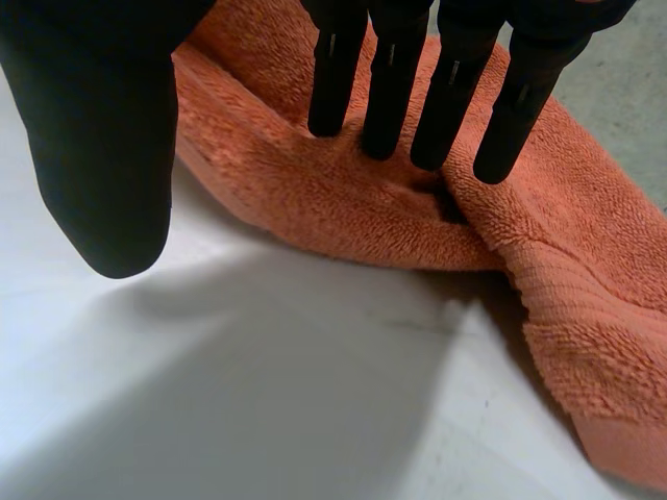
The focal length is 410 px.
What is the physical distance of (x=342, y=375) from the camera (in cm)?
12.8

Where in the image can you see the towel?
[334, 198]

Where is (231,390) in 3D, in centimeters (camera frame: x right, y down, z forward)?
(-2.7, 3.9, 11.2)

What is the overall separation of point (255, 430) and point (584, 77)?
1.972 feet

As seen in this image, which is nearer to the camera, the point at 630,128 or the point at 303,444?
the point at 303,444

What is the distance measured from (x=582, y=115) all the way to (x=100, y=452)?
0.625 meters

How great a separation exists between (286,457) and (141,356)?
47 millimetres

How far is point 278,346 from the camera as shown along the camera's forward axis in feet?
0.420

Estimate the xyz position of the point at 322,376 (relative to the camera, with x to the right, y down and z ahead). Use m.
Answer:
(-0.002, 0.040, 0.125)

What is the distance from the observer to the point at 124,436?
0.310 ft

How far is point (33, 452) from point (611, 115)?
2.100 ft

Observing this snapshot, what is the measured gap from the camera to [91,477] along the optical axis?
0.087 m

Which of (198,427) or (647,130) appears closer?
(198,427)

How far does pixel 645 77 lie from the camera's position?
491 mm

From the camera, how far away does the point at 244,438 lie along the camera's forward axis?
0.103 meters

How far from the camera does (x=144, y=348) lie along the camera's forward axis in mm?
112

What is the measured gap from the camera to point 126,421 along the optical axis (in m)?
0.097

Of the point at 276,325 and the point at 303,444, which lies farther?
the point at 276,325
